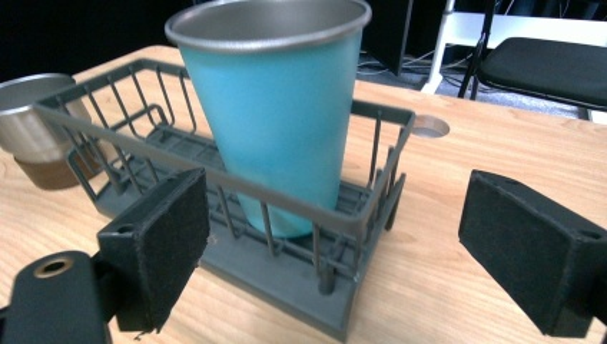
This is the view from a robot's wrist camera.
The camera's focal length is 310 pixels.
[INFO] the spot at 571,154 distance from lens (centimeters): 30.1
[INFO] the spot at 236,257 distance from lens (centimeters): 20.5
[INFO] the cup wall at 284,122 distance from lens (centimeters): 12.2
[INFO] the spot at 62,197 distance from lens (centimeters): 28.4
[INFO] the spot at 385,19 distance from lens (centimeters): 163.8
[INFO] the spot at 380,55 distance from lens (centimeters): 181.1
